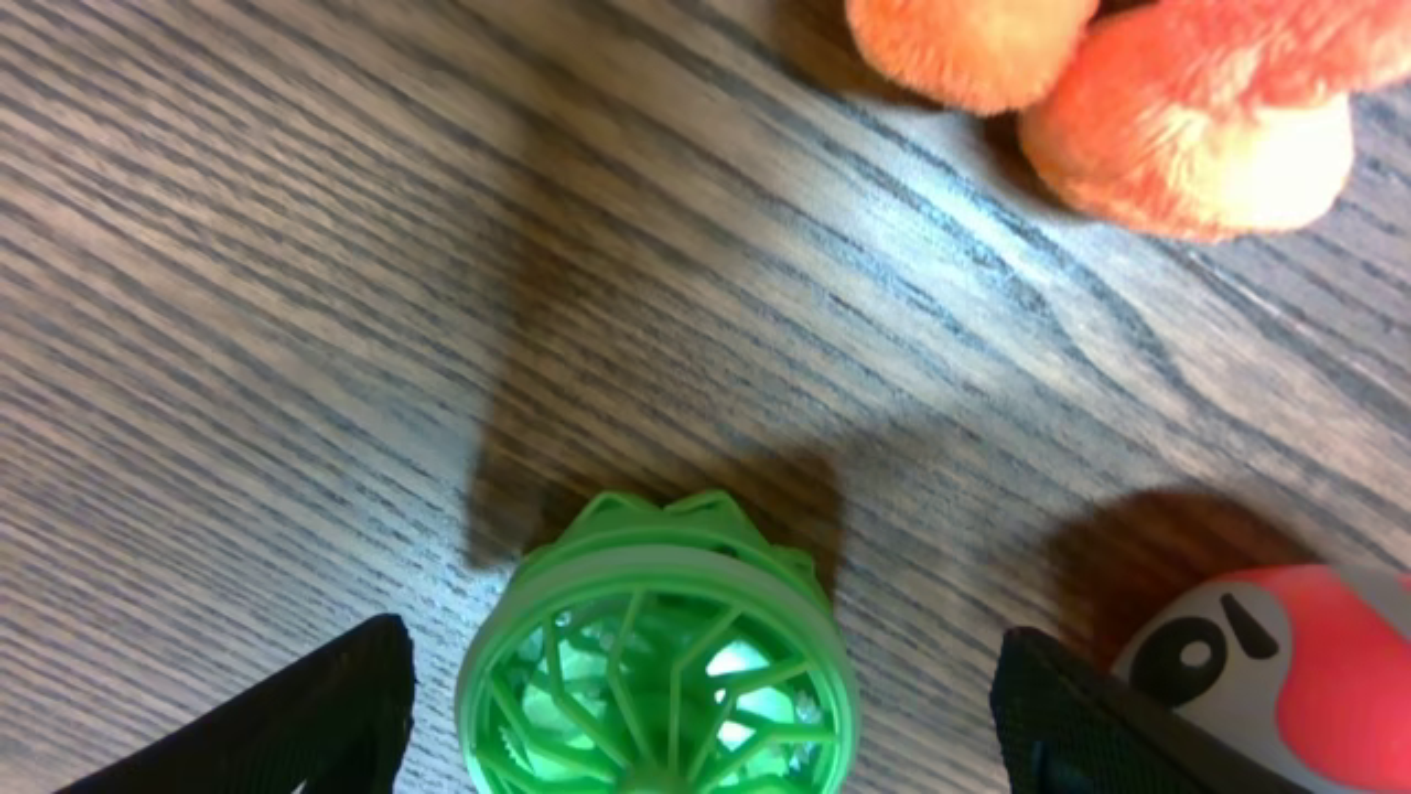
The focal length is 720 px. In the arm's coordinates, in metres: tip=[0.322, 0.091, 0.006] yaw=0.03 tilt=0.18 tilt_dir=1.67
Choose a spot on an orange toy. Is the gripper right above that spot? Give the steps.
Orange toy: pixel (1187, 120)
Where the gripper would land: (701, 652)
Gap right in the image ≈ 0.044 m
Gap up in the image ≈ 0.067 m
Image right, in the arm's axes = (cos(yaw), sin(yaw)) = (cos(0.03), sin(0.03)) = (1.000, 0.030)
Image up, in the arm's axes = (-sin(yaw), cos(yaw)) = (-0.030, 1.000)
Move = gap right * image right + gap up * image up = 0.044 * (1.000, 0.030) + 0.067 * (-0.030, 1.000) = (0.042, 0.068) m
Goal = tip + move = (0.322, 0.091) + (0.042, 0.068) = (0.364, 0.159) m
Distance to move = sqrt(0.042^2 + 0.068^2) = 0.080 m
Lined up (within 0.02 m)? 0.080 >= 0.02, so no
